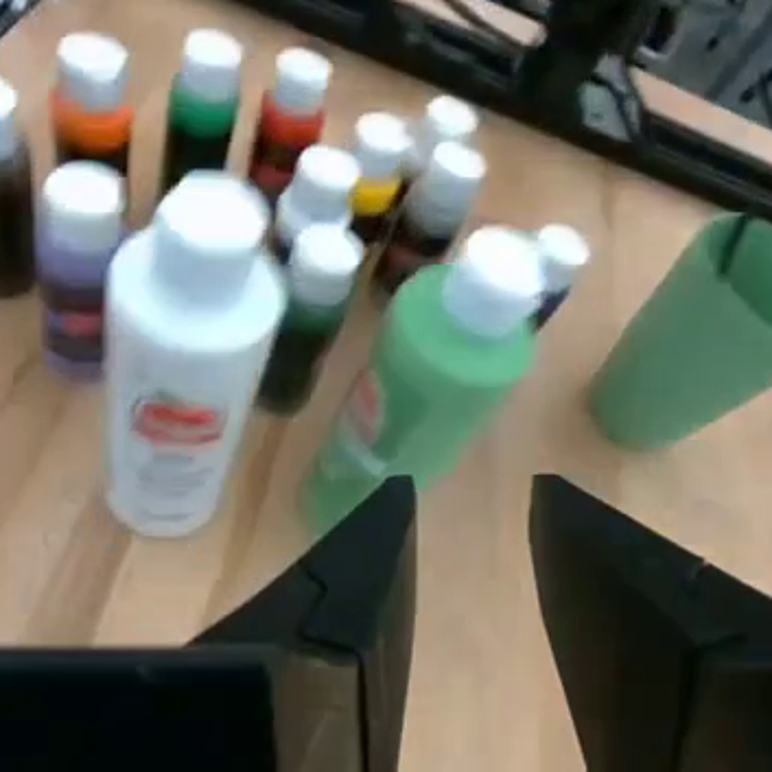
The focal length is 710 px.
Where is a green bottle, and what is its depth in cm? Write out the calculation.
Location: (453, 348)
Endpoints: (370, 358), (488, 417)
Size in the image = sqrt((488 - 370)**2 + (417 - 358)**2) = 132 px
Actual size ~ 4.3 cm
Depth = focal length * actual size / size in the image = 710 * 4.3 / 132 = 23.1 cm
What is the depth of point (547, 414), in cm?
40.4
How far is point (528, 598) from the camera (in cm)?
33.5
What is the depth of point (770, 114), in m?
2.781
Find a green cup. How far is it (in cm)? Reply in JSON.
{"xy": [740, 320], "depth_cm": 31.0}
